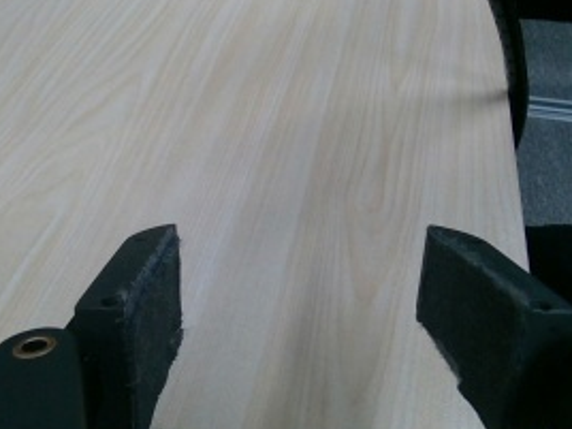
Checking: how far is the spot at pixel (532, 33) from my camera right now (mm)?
Approximately 1562 millimetres.
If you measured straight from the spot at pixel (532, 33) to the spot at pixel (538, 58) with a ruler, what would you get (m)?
I get 0.149 metres.
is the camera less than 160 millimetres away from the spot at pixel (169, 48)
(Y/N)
N
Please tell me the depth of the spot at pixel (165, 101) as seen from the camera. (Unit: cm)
Roughly 29.4 centimetres from the viewpoint.
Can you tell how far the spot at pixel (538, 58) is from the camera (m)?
I'd estimate 1.469 metres.
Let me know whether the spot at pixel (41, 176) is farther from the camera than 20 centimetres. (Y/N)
Y
